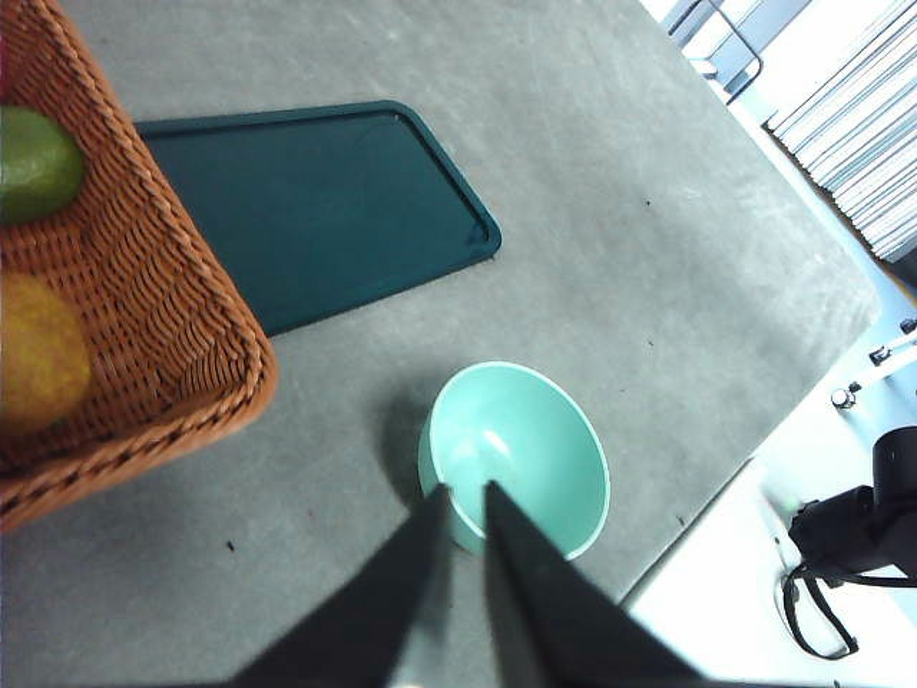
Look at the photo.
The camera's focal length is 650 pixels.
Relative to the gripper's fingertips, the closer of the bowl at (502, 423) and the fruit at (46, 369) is the fruit.
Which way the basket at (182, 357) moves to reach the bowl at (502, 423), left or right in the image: right.
